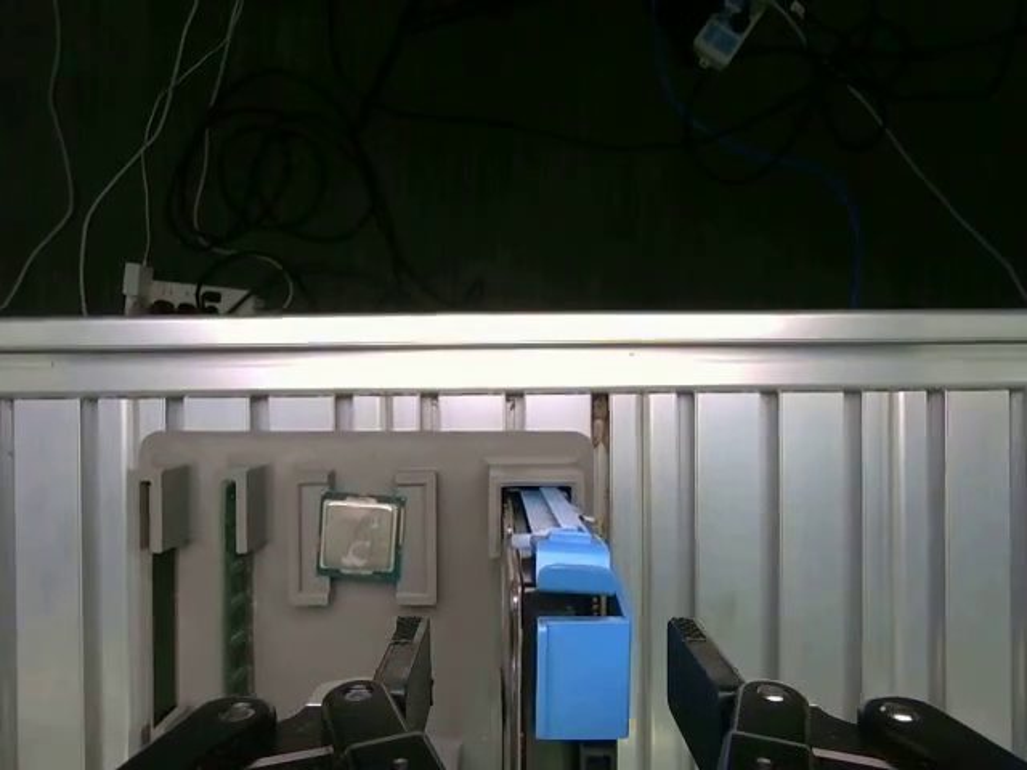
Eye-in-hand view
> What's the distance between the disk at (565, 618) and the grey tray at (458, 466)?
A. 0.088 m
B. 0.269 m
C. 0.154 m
C.
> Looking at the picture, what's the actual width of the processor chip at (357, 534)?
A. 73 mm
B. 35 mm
B.
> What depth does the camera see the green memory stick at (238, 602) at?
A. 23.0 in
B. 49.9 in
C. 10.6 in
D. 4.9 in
C.
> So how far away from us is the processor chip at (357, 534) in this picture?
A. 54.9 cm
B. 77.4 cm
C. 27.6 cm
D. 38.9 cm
C.
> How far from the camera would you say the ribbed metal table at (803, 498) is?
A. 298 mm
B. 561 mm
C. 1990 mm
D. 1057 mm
A.
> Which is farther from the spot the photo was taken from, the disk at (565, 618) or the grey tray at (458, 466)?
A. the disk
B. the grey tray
B.
